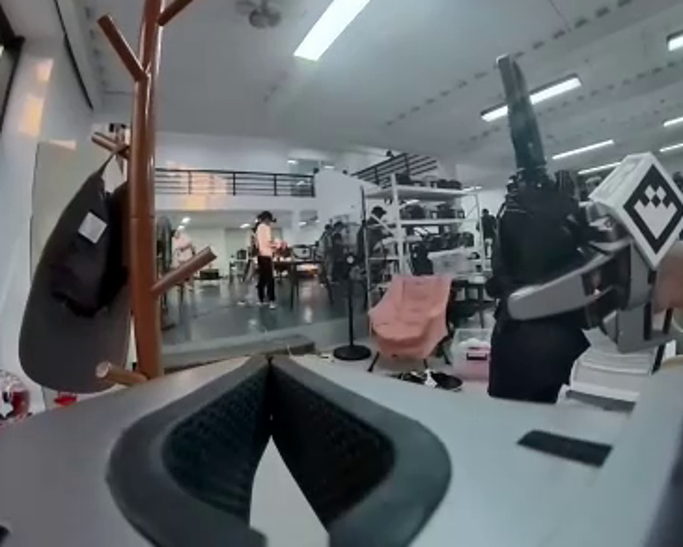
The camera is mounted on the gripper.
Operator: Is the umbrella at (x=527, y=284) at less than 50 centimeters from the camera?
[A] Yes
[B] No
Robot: [A] Yes
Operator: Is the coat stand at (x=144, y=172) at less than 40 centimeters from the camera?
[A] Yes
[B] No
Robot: [A] Yes
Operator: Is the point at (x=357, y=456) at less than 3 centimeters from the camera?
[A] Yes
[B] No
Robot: [B] No
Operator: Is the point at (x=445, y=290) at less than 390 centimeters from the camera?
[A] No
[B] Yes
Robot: [B] Yes
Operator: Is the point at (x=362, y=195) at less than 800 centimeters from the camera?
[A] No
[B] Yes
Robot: [B] Yes
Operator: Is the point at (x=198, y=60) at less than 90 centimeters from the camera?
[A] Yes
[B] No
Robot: [B] No
